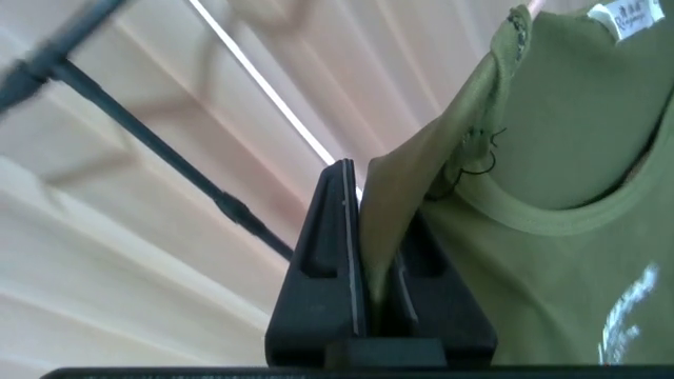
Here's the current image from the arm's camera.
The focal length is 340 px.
(1) If you stretched a string from pixel <76, 214> straight to pixel <241, 251>, how long would it be?
Solution: Looks like 13.0 inches.
(2) Pixel <285, 124> is it farther from camera than pixel <241, 251>? Reply YES or NO.
Solution: NO
(3) How far is pixel <184, 194> from me, looking through this camera?
Solution: About 26.5 inches from the camera.
(4) Depth reading at pixel <76, 214>?
Solution: I'd estimate 24.0 inches.
